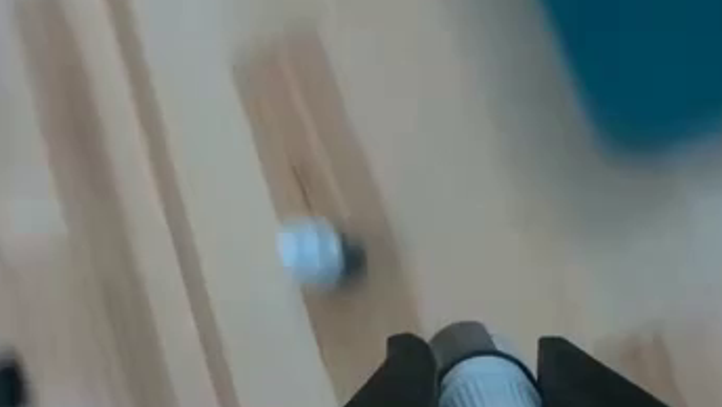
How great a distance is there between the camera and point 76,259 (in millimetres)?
286

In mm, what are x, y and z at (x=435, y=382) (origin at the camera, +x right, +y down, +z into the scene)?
(10, 24, 88)

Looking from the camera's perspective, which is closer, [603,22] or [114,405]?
[603,22]

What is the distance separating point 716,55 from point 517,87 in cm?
6.8

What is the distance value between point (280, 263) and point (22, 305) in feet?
0.38

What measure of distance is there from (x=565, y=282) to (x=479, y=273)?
3.0cm

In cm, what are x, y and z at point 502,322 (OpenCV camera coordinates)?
(4.9, 4.1, 23.0)

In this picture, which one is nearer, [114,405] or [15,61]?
[114,405]

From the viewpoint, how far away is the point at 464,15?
0.25m

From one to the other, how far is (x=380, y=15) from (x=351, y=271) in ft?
0.32

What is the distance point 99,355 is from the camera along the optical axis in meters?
0.28

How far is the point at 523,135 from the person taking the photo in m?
0.24

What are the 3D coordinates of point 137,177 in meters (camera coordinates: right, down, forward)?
(-0.089, -0.010, 0.284)

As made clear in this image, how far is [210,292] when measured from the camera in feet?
0.87

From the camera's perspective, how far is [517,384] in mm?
95

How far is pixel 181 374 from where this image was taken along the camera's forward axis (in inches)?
10.38

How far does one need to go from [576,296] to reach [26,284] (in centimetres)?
22.1

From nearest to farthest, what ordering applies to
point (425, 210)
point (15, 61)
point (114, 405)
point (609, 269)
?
point (609, 269) → point (425, 210) → point (114, 405) → point (15, 61)

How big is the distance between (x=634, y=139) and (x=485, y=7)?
73mm

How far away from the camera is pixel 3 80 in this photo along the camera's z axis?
0.31 metres

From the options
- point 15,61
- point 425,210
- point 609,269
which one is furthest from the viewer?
point 15,61

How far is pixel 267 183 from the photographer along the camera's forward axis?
266 mm

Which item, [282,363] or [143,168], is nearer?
[282,363]
